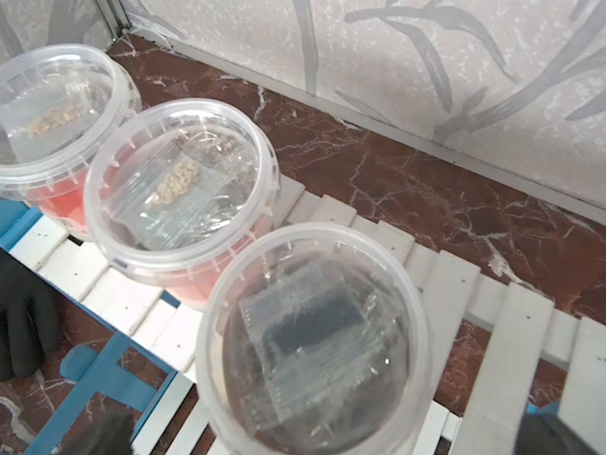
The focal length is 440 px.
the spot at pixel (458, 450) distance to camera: 6.9 inches
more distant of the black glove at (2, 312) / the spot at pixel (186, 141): the black glove at (2, 312)
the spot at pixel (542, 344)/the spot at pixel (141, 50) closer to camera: the spot at pixel (542, 344)
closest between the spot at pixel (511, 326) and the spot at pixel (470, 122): the spot at pixel (511, 326)
